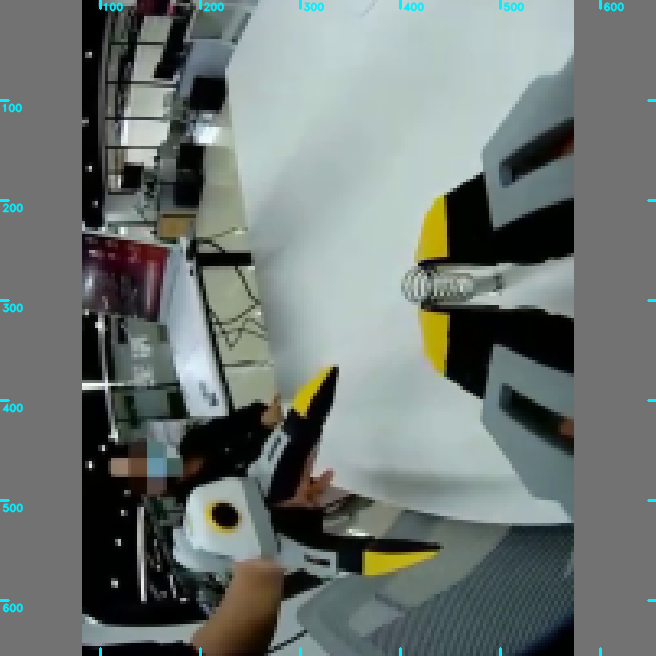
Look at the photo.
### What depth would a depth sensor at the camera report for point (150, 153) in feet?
13.9

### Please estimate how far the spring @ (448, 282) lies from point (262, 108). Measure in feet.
1.8

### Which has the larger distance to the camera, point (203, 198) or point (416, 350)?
point (203, 198)

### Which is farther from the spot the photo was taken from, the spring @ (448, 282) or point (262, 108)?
point (262, 108)

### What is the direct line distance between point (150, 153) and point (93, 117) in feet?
5.4

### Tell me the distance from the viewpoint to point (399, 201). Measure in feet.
0.8

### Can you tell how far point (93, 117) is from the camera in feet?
9.1

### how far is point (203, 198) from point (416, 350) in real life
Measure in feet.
16.0

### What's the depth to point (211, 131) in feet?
11.7

